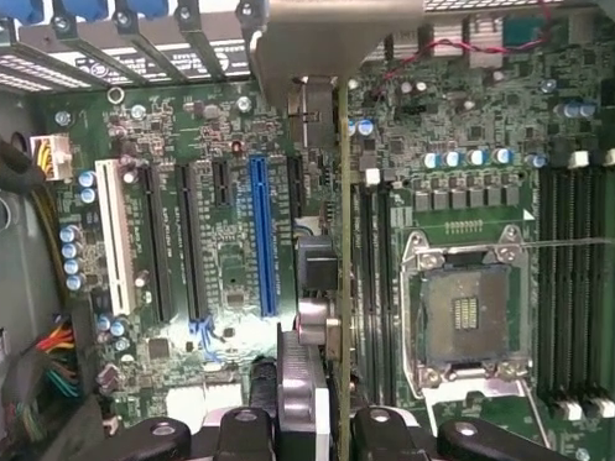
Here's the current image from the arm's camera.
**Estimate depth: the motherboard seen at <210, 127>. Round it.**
It's 11 inches away.

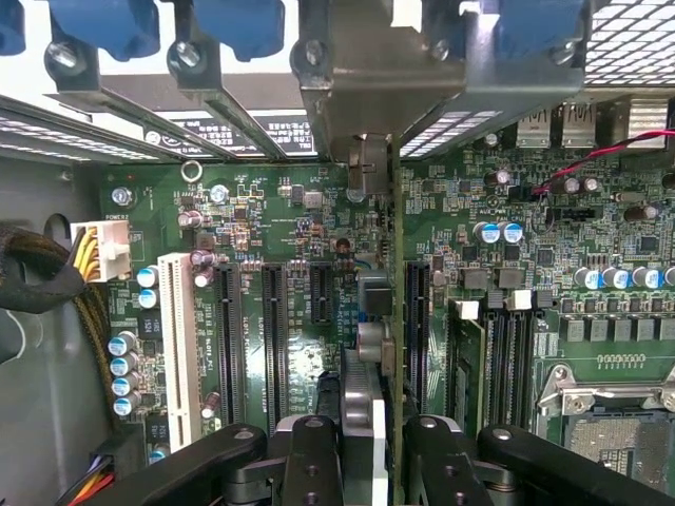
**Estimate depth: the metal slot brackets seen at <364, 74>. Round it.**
It's 3 inches away.

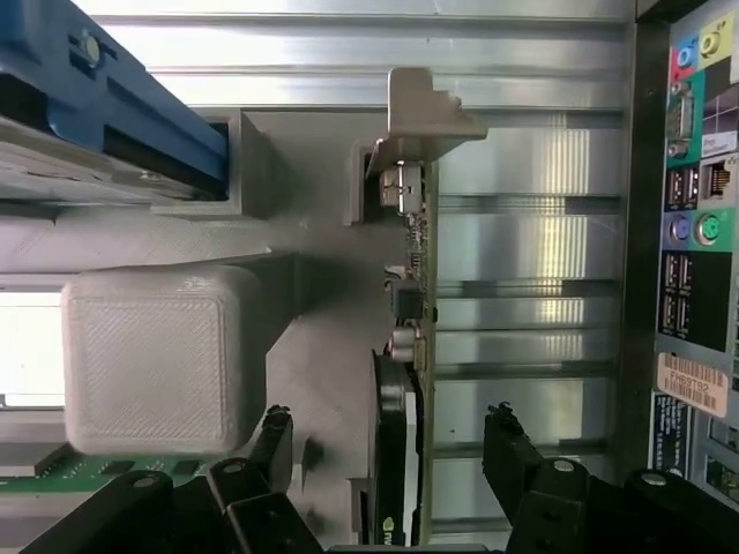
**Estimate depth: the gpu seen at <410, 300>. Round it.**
It's 5 inches away.

